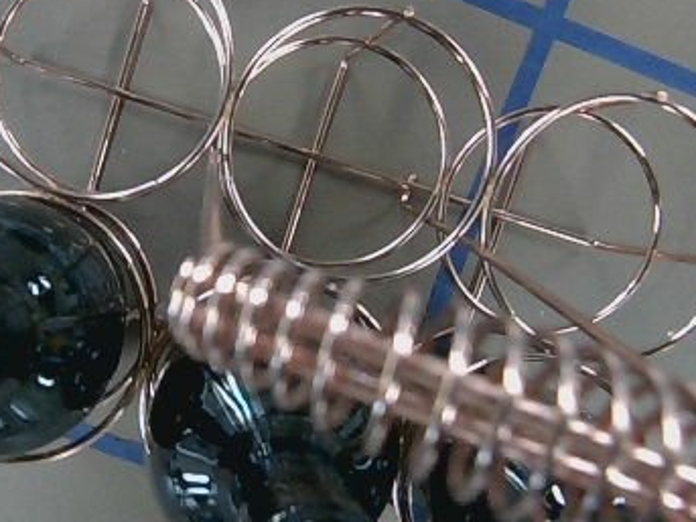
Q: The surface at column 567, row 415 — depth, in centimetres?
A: Approximately 11.1 cm
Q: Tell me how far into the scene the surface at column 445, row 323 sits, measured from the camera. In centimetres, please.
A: Approximately 42.3 cm
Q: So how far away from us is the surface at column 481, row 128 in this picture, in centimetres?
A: Approximately 41.7 cm
